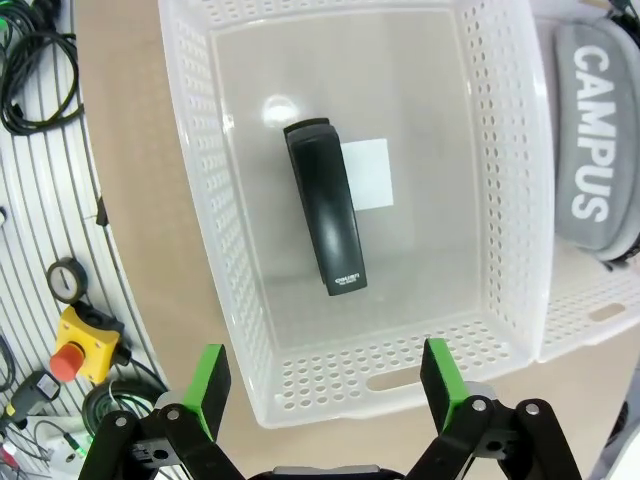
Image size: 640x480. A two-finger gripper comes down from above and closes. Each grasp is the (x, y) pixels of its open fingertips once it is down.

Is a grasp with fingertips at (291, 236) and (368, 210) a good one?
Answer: Yes

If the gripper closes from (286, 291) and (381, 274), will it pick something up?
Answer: No

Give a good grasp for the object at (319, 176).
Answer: [[289, 219], [364, 200]]

